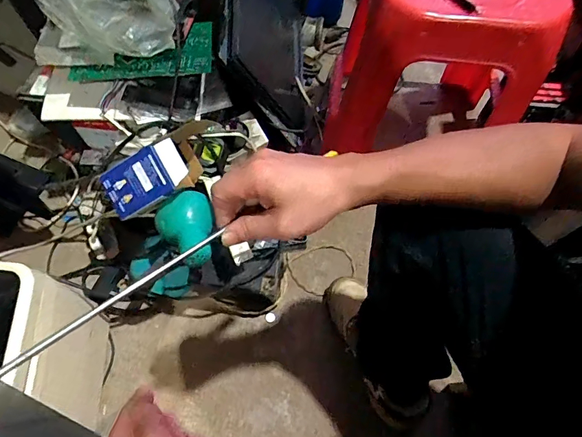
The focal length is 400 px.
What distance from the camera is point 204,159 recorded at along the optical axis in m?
0.708

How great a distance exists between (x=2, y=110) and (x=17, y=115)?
0.508 ft

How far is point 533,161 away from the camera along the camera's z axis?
1.138ft

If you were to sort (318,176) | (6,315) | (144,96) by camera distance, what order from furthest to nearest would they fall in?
(144,96)
(6,315)
(318,176)

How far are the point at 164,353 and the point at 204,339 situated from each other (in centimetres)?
8.1

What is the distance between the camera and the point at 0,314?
1.694ft

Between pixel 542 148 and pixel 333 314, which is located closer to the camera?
pixel 542 148

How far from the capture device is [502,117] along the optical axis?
2.078 ft

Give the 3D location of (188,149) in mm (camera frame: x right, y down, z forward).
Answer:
(-182, -122, 693)

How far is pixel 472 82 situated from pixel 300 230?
26.04 inches

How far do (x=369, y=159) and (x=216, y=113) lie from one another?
488 mm

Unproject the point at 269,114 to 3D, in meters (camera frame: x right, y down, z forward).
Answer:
(-0.043, -0.210, 0.790)

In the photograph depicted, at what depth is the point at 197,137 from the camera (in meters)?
0.702

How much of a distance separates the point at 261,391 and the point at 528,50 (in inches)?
27.34

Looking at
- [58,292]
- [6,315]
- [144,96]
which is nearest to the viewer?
[6,315]

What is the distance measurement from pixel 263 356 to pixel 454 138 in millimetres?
557

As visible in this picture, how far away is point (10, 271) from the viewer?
541mm

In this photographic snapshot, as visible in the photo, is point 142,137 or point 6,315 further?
point 142,137

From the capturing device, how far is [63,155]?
916 mm

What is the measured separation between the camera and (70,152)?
91.0 centimetres

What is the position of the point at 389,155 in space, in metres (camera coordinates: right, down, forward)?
(0.090, -0.057, 0.361)

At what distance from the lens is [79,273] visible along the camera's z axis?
824 millimetres

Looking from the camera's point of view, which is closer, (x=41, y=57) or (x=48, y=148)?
(x=41, y=57)
